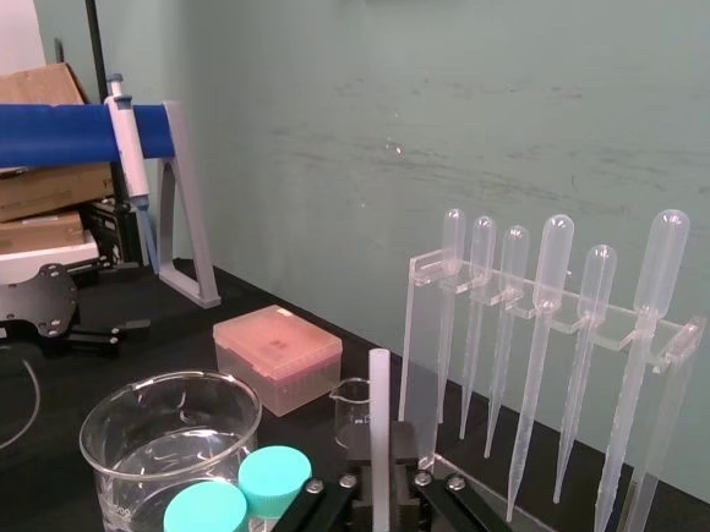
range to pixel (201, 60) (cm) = 122.1
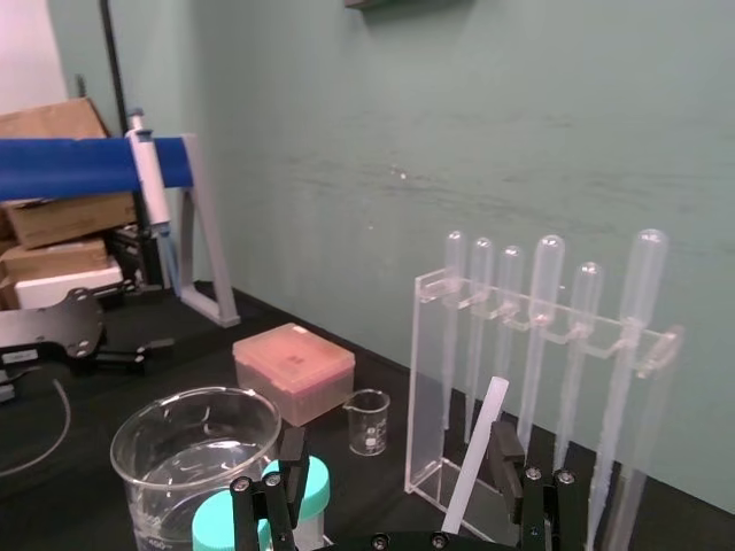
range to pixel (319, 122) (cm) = 96.3
